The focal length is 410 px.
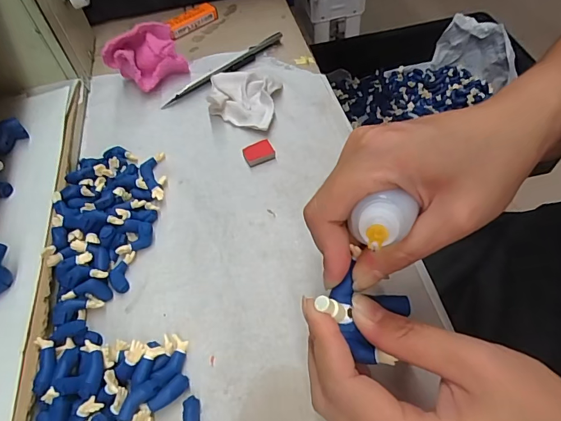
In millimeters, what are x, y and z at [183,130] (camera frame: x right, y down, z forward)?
(-83, -68, 346)

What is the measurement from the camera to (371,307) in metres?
0.179

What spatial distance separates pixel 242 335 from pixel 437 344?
0.113m

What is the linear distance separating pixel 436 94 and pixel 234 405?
2.091ft

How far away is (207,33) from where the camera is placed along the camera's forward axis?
0.443 meters

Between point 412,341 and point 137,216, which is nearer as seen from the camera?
point 412,341

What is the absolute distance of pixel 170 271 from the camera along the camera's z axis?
0.262 m

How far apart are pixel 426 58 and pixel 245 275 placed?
623 millimetres

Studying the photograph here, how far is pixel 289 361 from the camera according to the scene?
0.222 meters

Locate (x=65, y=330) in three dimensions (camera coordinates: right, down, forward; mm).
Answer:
(-124, 69, 229)

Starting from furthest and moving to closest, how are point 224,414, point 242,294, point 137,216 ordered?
point 137,216
point 242,294
point 224,414

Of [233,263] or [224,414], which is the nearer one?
[224,414]

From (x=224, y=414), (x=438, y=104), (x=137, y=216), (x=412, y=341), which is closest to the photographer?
(x=412, y=341)

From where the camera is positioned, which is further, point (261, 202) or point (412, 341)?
point (261, 202)

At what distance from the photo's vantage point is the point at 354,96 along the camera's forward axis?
0.702 metres

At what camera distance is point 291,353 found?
0.737ft

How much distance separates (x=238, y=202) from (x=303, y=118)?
0.101 meters

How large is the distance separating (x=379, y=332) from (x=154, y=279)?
152 mm

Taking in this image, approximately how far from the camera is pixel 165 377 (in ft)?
0.700

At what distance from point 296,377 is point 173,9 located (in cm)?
43.3

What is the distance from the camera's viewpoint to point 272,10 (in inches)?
17.75

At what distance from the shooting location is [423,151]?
0.162 m

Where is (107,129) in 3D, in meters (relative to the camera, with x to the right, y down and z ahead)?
(-0.152, -0.070, 0.353)
